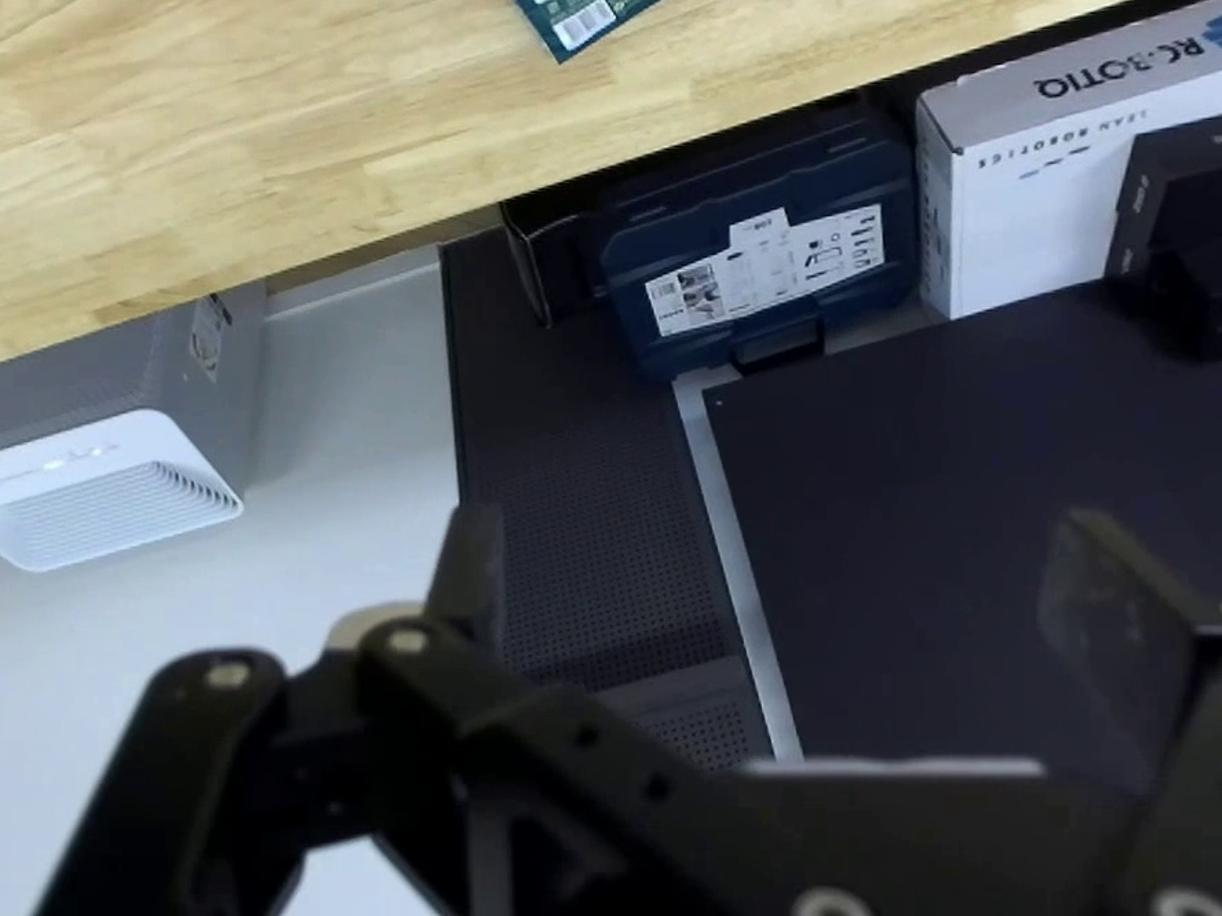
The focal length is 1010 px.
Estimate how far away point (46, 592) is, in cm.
148.5
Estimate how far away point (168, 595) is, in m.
1.41
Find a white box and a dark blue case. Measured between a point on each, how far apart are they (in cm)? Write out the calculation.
White box: pixel (1028, 128), depth ~ 104.2 cm
Dark blue case: pixel (825, 163), depth ~ 113.1 cm
Offset in the image plane ~ 18.8 cm
Depth offset = 113.1 - 104.2 = 8.9 cm
Distance = sqrt(offset in the image plane**2 + depth offset**2) = sqrt(18.8**2 + 8.9**2) = 20.8 cm
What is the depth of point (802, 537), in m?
1.14
